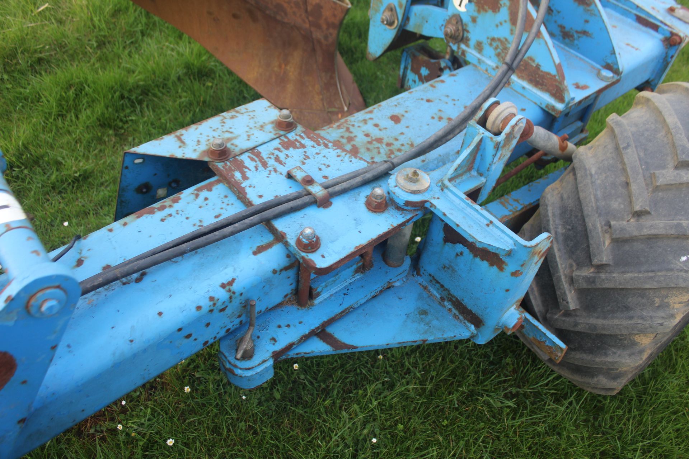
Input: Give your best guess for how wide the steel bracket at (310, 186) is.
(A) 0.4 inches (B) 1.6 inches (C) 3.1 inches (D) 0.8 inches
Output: D
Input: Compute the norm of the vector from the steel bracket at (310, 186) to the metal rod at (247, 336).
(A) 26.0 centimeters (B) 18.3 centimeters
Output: A
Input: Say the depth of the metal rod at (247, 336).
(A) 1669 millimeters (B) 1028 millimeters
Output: B
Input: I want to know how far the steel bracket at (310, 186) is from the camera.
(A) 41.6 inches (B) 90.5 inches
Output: A
